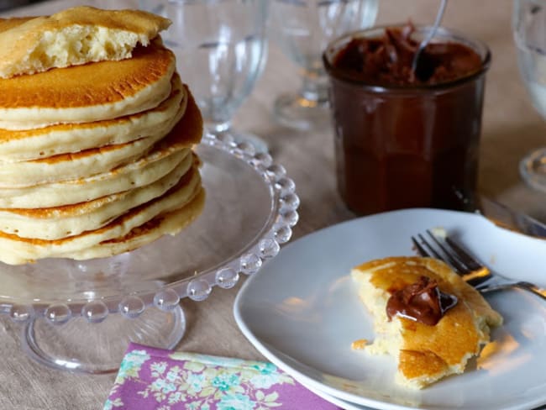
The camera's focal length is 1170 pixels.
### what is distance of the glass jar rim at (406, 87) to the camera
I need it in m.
0.619 m.

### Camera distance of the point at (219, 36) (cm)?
72.6 cm.

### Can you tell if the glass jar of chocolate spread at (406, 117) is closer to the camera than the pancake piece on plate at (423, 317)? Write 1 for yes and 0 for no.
0

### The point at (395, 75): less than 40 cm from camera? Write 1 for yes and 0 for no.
0

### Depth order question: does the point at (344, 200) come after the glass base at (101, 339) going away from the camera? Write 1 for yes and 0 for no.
1

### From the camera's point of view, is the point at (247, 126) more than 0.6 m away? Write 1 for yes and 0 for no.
1

